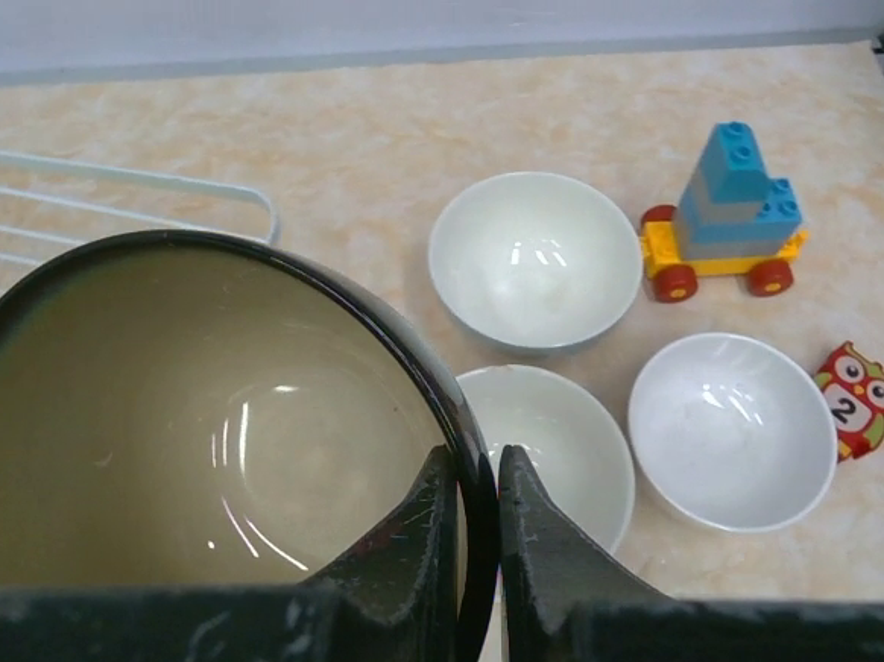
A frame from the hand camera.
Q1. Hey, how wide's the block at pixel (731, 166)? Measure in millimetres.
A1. 31 mm

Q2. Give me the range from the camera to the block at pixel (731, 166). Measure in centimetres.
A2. 34 cm

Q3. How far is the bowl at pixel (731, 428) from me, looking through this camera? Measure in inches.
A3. 16 in

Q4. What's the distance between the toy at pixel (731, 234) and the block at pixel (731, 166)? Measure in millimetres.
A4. 62 mm

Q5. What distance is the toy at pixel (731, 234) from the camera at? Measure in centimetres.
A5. 39 cm

